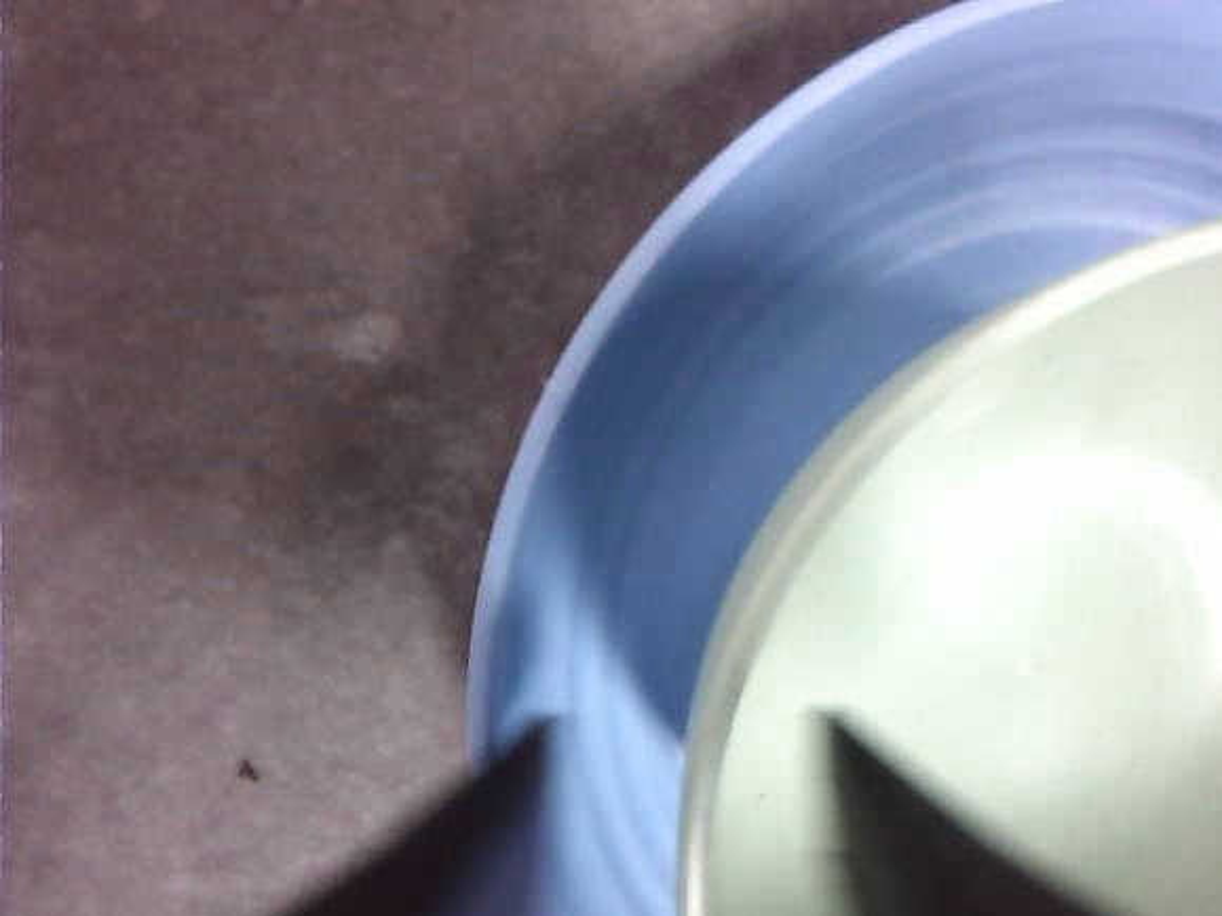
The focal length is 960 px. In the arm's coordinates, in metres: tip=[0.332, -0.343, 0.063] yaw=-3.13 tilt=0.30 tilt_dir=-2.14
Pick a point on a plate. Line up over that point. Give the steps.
Plate: pixel (636, 467)
Where the gripper would land: (699, 738)
Gap right in the image ≈ -0.005 m
Gap up in the image ≈ 0.034 m
Image right, in the arm's axes = (cos(yaw), sin(yaw)) = (cos(-3.13), sin(-3.13)) = (-1.000, -0.012)
Image up, in the arm's axes = (-sin(yaw), cos(yaw)) = (0.012, -1.000)
Move = gap right · image right + gap up · image up = -0.005 · (-1.000, -0.012) + 0.034 · (0.012, -1.000) = (0.005, -0.034) m
Goal = tip + move = (0.332, -0.343) + (0.005, -0.034) = (0.337, -0.377) m
Distance to move = √(0.005² + (-0.034)²) = 0.034 m
Lined up before the move (within 0.02 m)? 0.034 ≥ 0.02, so no
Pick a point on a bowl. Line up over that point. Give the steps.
Bowl: pixel (1056, 636)
Where the gripper would land: (699, 738)
Gap right in the image ≈ 0.064 m
Gap up in the image ≈ 0.004 m
Image right, in the arm's axes = (cos(yaw), sin(yaw)) = (cos(-3.13), sin(-3.13)) = (-1.000, -0.012)
Image up, in the arm's axes = (-sin(yaw), cos(yaw)) = (0.012, -1.000)
Move = gap right · image right + gap up · image up = 0.064 · (-1.000, -0.012) + 0.004 · (0.012, -1.000) = (-0.064, -0.005) m
Goal = tip + move = (0.332, -0.343) + (-0.064, -0.005) = (0.268, -0.348) m
Distance to move = √((-0.064)² + (-0.005)²) = 0.064 m
Lined up before the move (within 0.02 m)? 0.064 ≥ 0.02, so no
